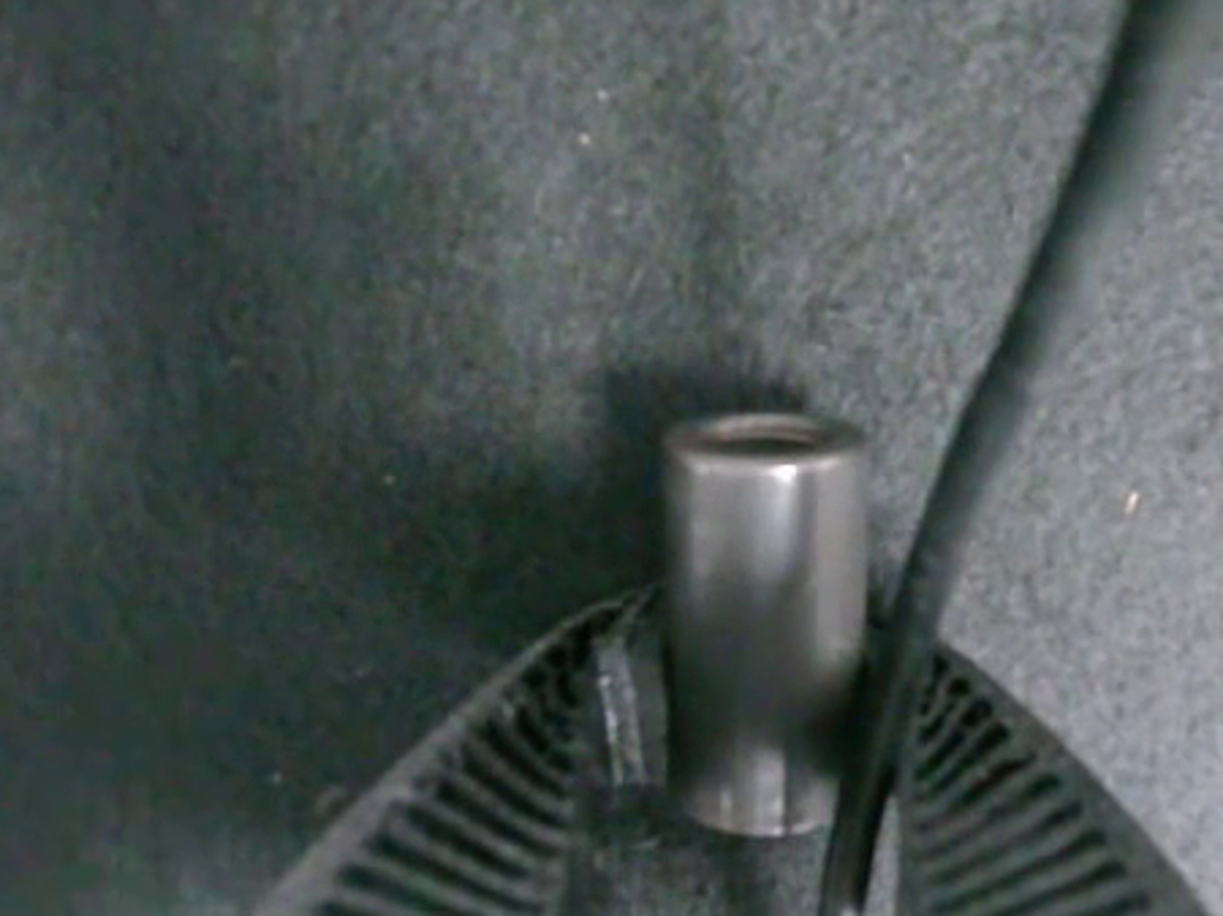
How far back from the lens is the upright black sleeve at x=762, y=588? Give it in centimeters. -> 10.4
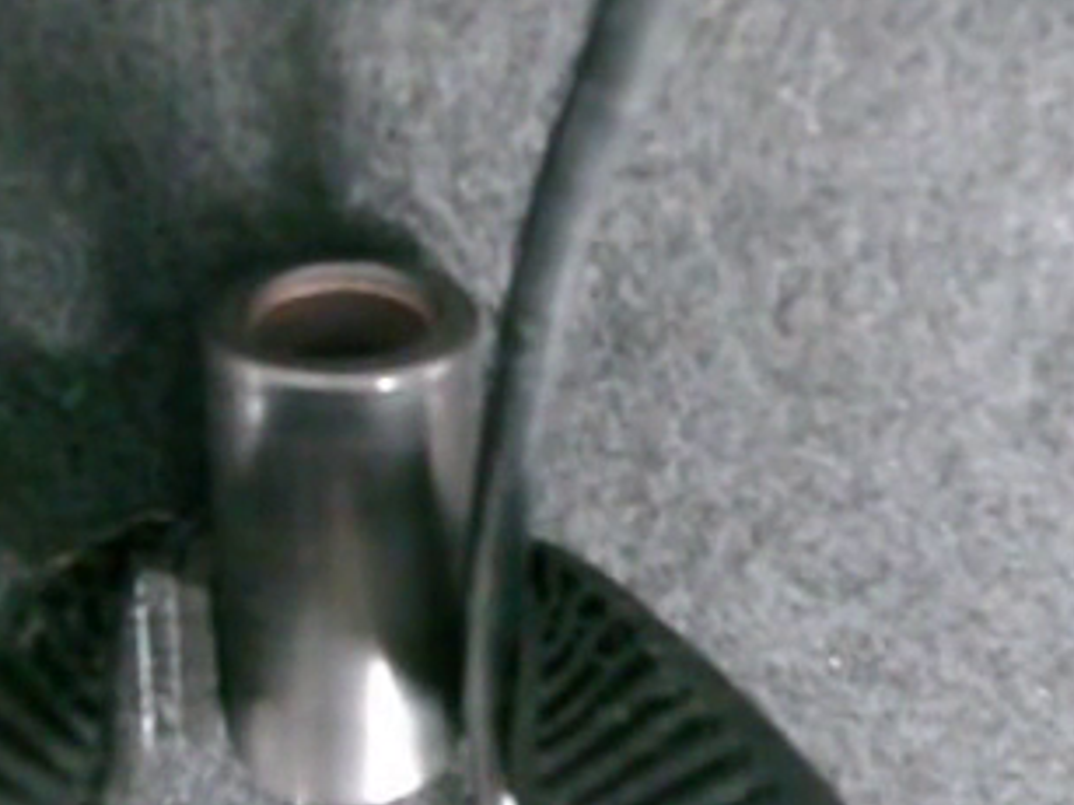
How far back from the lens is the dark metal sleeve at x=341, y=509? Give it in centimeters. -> 11.5
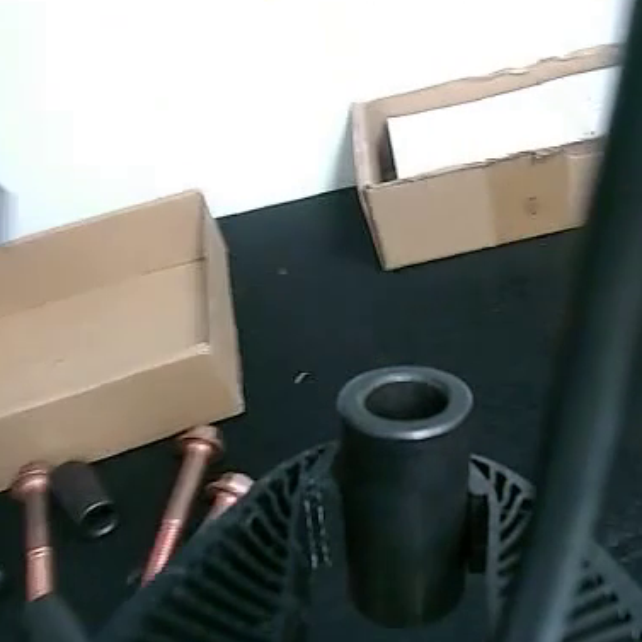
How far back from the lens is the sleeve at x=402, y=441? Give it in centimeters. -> 10.1
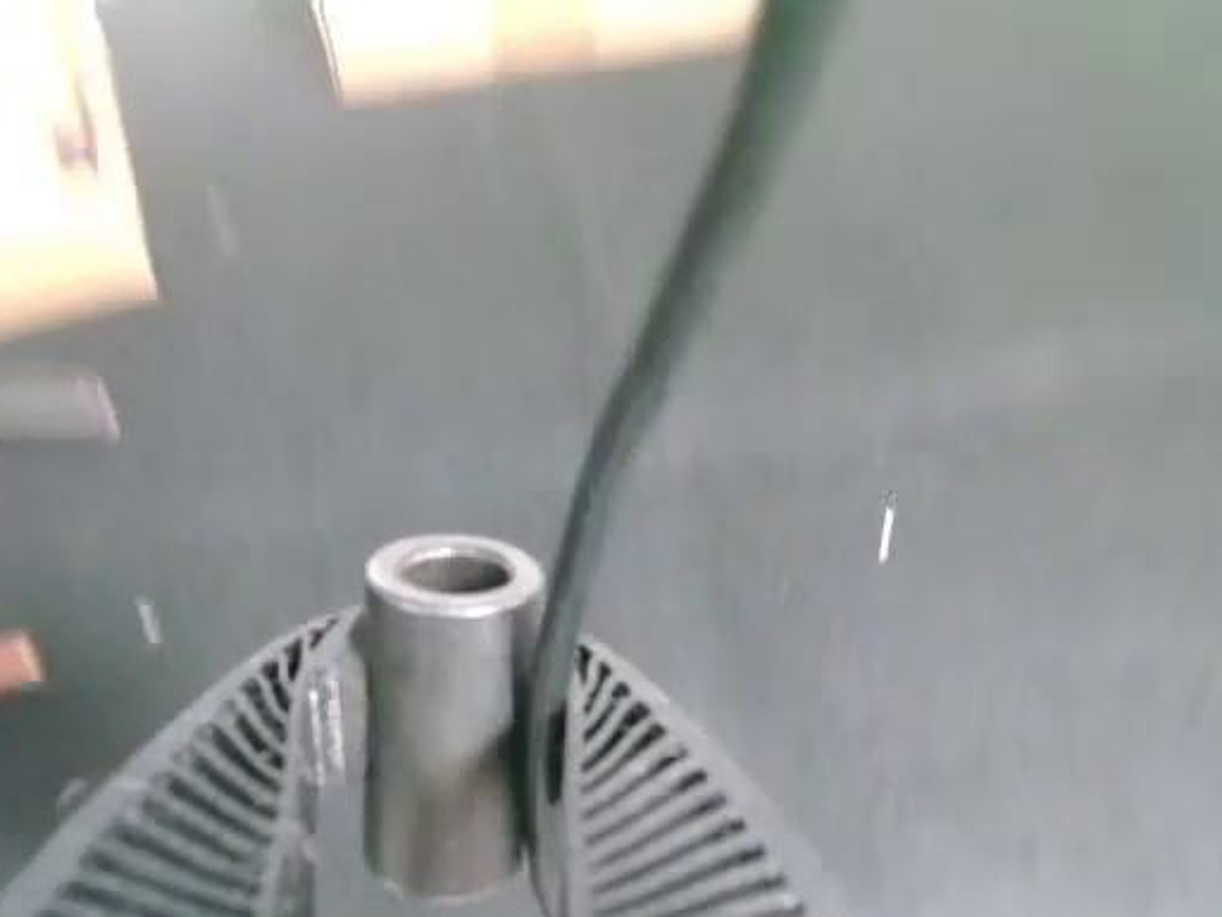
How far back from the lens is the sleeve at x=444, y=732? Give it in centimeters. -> 11.7
